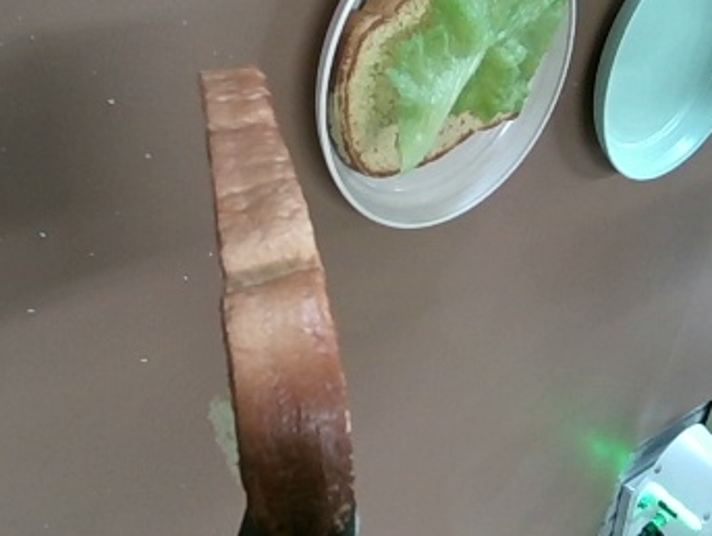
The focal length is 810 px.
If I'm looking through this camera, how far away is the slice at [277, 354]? 0.135 m
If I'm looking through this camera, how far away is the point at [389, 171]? 0.466 m
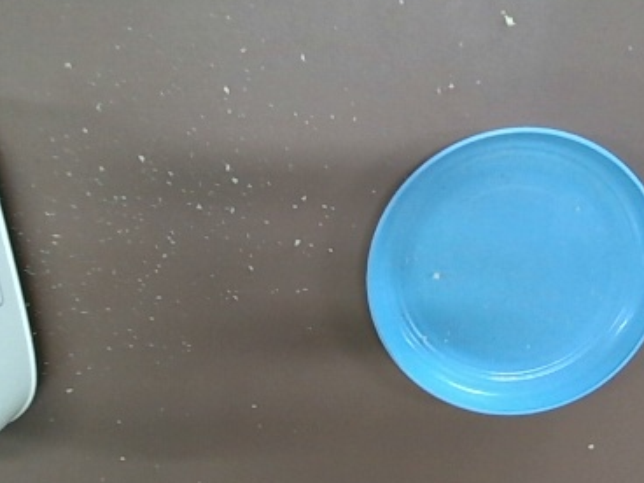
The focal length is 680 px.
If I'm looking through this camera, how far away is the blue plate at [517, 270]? 0.449 m
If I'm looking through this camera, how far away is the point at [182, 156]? 0.453 m
